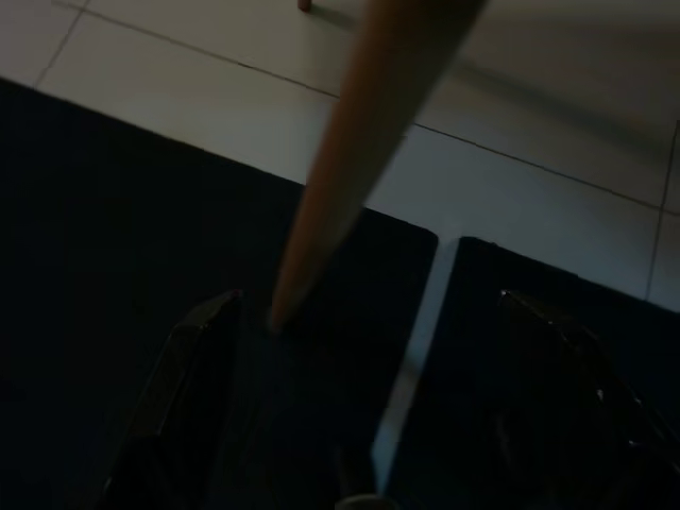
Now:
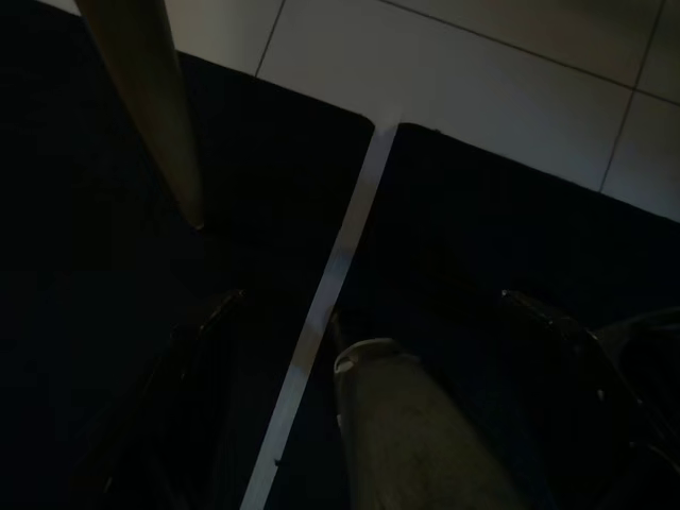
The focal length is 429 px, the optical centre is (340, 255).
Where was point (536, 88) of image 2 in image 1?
[578, 207]
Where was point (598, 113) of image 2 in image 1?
[634, 229]
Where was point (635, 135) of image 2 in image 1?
[669, 249]
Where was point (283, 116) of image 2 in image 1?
[355, 228]
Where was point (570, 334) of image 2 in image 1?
on the gripper
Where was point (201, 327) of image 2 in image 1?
on the gripper
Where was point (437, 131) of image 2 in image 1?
[494, 244]
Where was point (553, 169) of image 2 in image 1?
[600, 279]
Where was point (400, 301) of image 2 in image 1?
[469, 408]
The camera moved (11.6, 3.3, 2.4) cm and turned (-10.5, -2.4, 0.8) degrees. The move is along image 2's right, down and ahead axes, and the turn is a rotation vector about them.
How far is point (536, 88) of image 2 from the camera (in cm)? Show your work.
Match in image 1: (578, 207)
Lens distortion: small
Corrected for the turn = (578, 207) rotated by (10.5, 2.4, -0.8) degrees = (611, 119)
Parallax in x = 611 - 536 = 75 px
Pixels from centre = 611 - 340 = 271 px
Depth = (focal length * move right - pixels from centre * move ahead) / parallax = (429 * 11.6 - 271 * 2.4) / 75 = (4976.4 - 650.4) / 75 = 4326 / 75 = 57.7 cm
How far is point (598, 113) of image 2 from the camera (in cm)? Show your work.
Match in image 1: (634, 229)
Lens distortion: small
Corrected for the turn = (634, 229) rotated by (10.5, 2.4, -0.8) degrees = (670, 142)
Parallax in x = 670 - 598 = 72 px
Pixels from centre = 670 - 340 = 330 px
Depth = (focal length * move right - pixels from centre * move ahead) / parallax = (429 * 11.6 - 330 * 2.4) / 72 = (4976.4 - 792) / 72 = 4184.4 / 72 = 58.1 cm
